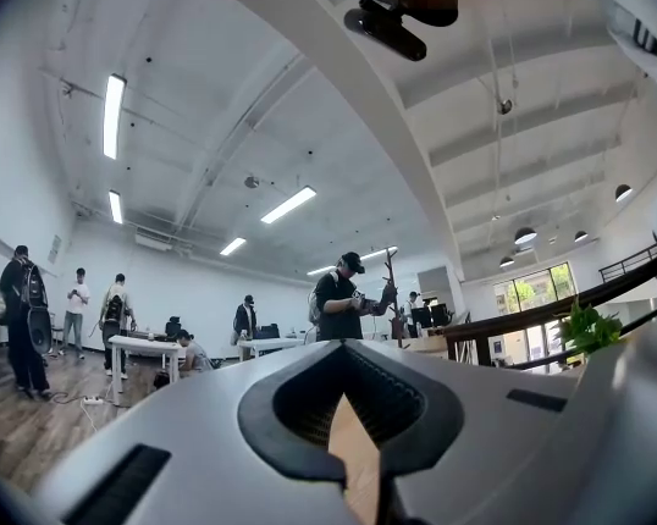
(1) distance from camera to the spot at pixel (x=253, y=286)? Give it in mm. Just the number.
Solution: 6359
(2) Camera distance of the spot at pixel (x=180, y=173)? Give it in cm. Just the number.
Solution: 271
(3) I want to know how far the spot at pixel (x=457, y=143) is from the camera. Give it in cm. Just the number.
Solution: 258
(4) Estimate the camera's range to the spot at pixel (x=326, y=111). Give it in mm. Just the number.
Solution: 2095
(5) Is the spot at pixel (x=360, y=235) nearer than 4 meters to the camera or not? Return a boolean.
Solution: false
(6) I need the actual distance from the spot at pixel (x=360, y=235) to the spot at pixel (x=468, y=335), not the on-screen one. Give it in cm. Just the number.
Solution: 522
